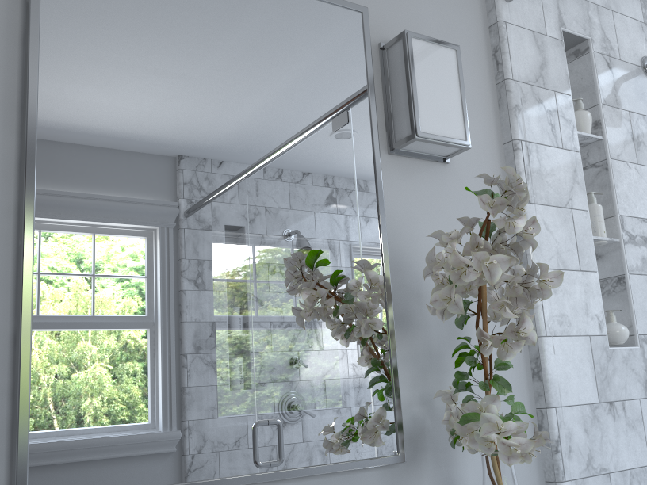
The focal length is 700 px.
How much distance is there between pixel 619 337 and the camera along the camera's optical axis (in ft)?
14.4

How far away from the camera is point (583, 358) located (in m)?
4.43

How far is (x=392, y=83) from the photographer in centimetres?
156

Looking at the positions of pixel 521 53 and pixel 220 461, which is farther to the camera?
pixel 521 53

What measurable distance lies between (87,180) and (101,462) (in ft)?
1.45

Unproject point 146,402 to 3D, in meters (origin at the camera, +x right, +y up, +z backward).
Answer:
(-0.28, -0.25, -1.12)

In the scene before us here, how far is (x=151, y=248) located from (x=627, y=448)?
3679mm

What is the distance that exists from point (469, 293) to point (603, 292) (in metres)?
3.81

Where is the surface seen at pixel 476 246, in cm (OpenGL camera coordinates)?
(27, -1, -121)

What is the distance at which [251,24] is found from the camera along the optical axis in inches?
54.8

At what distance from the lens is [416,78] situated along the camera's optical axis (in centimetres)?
151

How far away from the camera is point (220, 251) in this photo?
4.10ft

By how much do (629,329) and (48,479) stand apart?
4131 mm

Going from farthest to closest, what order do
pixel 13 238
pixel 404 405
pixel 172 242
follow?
pixel 404 405, pixel 172 242, pixel 13 238

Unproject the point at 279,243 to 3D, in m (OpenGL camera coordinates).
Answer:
(-0.08, 0.00, -1.32)

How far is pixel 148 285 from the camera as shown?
1.17 meters

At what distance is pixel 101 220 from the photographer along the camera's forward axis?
115 centimetres

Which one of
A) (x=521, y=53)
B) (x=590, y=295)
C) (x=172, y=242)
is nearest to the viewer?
(x=172, y=242)

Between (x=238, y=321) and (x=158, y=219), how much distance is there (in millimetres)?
223

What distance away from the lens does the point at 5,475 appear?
1025 millimetres

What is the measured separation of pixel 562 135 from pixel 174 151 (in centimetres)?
456

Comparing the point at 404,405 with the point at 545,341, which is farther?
the point at 545,341

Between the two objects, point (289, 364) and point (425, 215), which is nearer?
point (289, 364)
